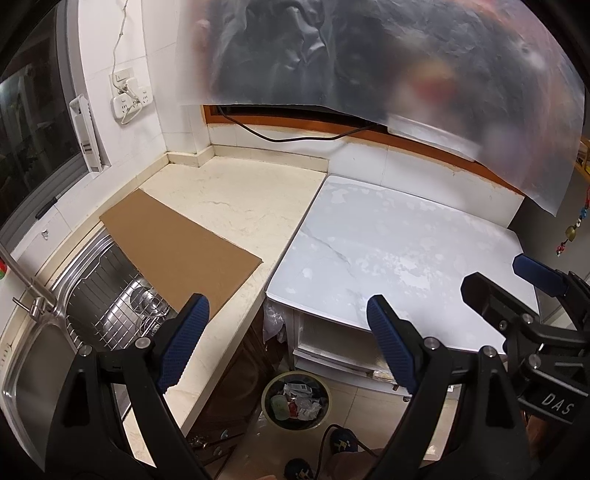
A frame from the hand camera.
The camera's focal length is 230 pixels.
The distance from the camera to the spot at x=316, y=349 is 23.6in.
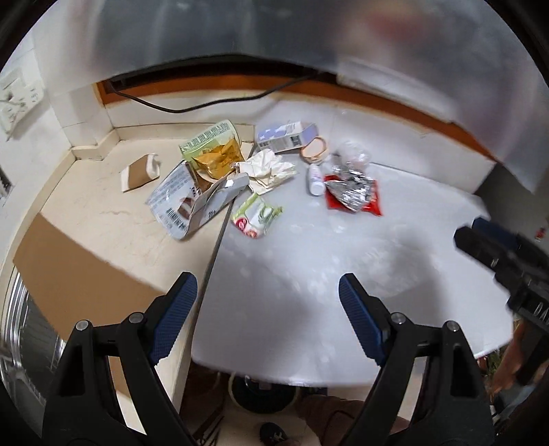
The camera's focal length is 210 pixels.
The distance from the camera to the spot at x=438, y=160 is 14.0in.
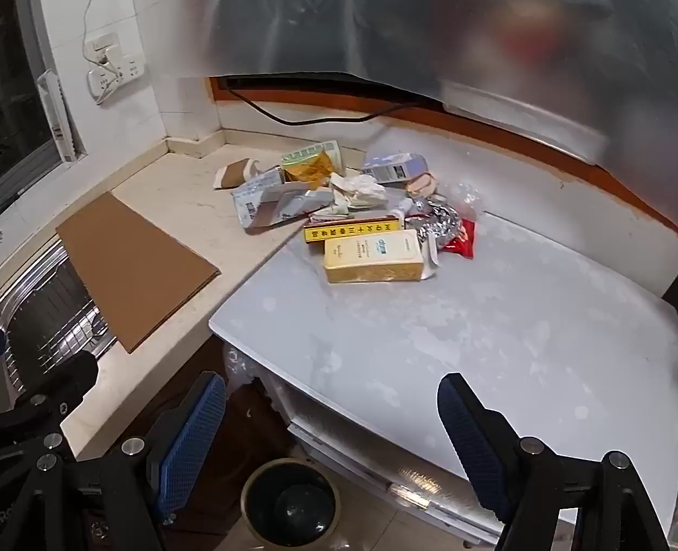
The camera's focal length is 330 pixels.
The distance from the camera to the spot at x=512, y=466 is 2.6in.
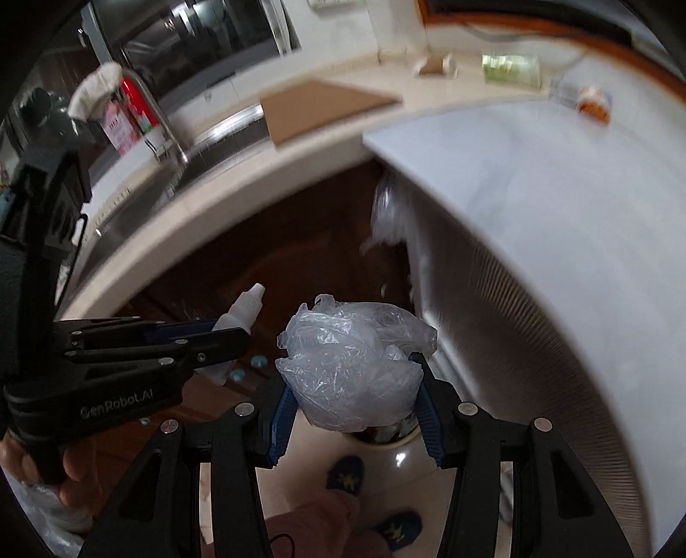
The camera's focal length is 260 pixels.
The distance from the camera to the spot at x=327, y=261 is 16.1in.
